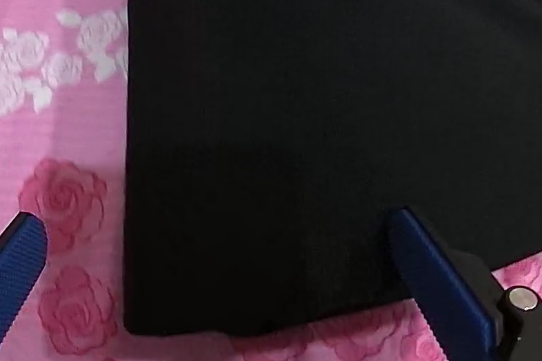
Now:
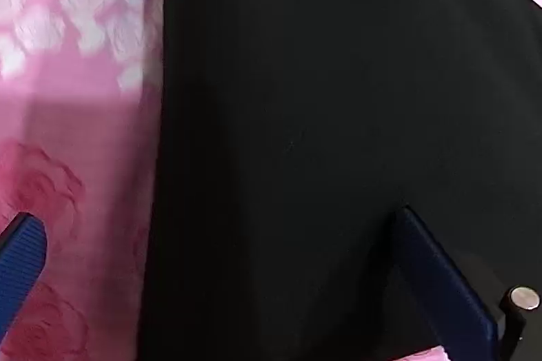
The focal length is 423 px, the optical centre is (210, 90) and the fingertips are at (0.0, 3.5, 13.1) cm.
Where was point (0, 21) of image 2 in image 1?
[29, 68]
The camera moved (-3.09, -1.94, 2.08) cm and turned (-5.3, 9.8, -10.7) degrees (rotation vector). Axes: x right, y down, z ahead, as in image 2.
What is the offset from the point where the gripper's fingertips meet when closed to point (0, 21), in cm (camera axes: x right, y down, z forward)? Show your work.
Same point in image 1: (29, 68)
Lens distortion: too large to triangulate
Depth ~ 15.4 cm
Right of the camera ~ -8.5 cm
Down from the camera ~ -2.8 cm
From the fingertips = (right, down, depth) - fingertips = (-8.5, -2.8, 15.4) - (0.0, 3.5, 13.1) = (-8.5, -6.3, 2.3) cm
If I closed now, would that point be between the fingertips? no
